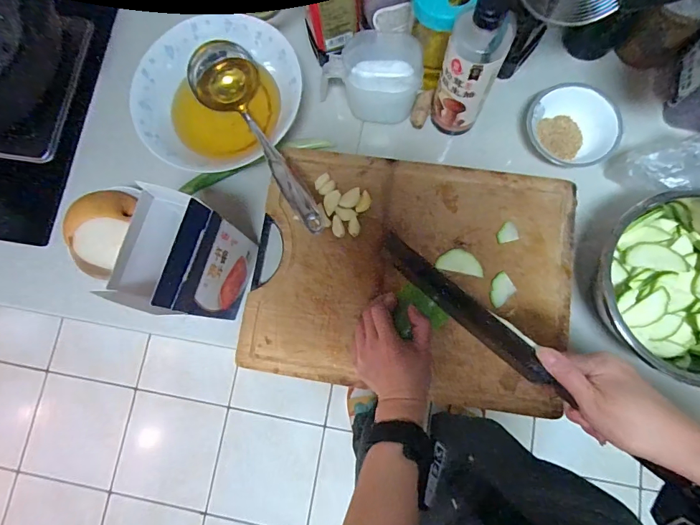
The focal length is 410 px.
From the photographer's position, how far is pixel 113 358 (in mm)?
1380

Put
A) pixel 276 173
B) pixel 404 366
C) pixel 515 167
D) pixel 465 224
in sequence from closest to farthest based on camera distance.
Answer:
pixel 404 366
pixel 276 173
pixel 465 224
pixel 515 167

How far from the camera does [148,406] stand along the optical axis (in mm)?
1371

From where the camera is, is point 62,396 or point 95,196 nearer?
point 95,196

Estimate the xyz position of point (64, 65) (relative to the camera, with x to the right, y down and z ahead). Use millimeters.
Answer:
(-423, -291, 601)

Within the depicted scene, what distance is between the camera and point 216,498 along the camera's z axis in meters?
1.290

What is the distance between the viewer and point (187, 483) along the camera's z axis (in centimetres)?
131.3

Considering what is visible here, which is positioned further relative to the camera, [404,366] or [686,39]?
[686,39]

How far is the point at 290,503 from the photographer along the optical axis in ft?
4.142

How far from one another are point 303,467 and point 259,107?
111.2cm

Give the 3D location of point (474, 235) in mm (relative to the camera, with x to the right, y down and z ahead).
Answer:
(164, -35, 534)

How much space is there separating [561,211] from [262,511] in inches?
49.04

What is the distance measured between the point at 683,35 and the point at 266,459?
138.1 centimetres

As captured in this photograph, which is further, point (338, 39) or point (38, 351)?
point (38, 351)

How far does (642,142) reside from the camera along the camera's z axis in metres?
0.588

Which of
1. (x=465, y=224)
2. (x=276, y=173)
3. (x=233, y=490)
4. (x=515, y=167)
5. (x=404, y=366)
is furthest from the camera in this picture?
(x=233, y=490)

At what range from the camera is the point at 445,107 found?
0.530m

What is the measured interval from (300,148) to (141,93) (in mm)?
220

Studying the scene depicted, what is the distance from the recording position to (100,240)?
0.508 metres

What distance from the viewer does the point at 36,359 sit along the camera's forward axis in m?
1.409

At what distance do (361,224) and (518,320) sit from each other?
236mm

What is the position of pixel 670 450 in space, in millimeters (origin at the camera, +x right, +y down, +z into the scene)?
(233, 137, 296)

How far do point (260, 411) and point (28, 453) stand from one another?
823 mm
